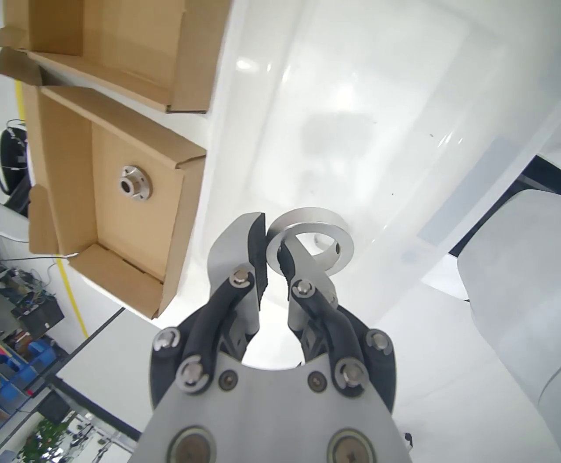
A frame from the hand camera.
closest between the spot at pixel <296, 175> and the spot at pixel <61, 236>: The spot at pixel <296, 175>.
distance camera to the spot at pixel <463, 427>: 152.6 centimetres.
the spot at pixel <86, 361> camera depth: 60.8 centimetres.
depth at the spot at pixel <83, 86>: 26.8 centimetres.
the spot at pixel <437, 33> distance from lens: 15.5 centimetres.
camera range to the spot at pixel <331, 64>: 18.9 centimetres.
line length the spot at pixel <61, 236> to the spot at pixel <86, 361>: 50.0 centimetres.
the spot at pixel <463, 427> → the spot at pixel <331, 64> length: 270.4 centimetres.
